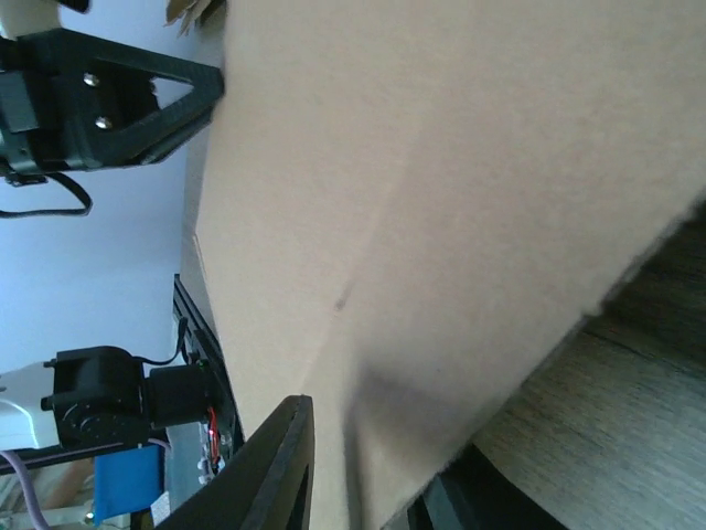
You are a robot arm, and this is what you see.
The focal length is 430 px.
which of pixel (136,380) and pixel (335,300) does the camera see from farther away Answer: pixel (136,380)
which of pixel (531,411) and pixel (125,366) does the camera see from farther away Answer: pixel (125,366)
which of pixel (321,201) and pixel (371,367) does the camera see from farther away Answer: pixel (321,201)
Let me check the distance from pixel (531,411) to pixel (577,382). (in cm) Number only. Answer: 2.1
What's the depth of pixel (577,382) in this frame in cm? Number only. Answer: 12.8
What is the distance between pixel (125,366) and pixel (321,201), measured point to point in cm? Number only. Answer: 38.2
